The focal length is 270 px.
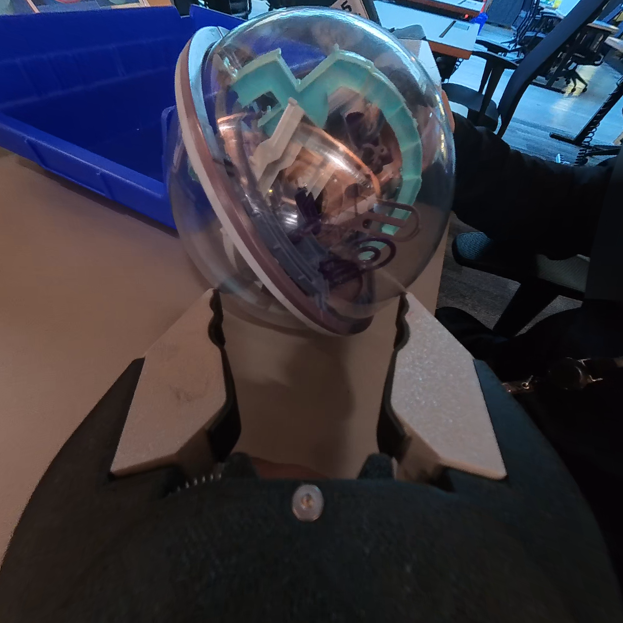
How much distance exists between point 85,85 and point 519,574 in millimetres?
455

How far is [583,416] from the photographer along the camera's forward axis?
0.222m

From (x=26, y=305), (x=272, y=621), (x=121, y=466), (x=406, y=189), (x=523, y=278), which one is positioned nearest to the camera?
(x=272, y=621)

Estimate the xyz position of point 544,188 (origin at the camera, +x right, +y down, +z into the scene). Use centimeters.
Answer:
(28.4, -15.1, 33.2)

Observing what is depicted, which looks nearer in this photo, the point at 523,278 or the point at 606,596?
the point at 606,596

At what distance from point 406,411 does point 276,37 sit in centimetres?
14.1

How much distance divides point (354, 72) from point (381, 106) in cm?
1.6

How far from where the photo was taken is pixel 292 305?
0.320 ft

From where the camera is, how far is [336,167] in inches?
3.88

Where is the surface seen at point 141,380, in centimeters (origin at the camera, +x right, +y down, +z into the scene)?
(-5.0, 2.0, 7.8)

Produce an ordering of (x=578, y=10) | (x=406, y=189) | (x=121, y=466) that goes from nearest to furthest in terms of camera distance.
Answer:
(x=121, y=466)
(x=406, y=189)
(x=578, y=10)

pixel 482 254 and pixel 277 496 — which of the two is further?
pixel 482 254

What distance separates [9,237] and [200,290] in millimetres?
163

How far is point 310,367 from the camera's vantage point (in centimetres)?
18.9

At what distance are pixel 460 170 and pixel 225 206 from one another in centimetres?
34.5

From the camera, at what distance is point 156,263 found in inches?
8.83

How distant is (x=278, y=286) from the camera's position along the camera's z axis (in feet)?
0.305

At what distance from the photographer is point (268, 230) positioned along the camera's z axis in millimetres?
91

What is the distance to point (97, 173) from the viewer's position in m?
0.209

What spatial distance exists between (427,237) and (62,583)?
0.456 ft

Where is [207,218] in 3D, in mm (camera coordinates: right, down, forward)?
(-39, -35, 101)

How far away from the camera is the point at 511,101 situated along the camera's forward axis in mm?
1544

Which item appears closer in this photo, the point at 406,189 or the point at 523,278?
the point at 406,189
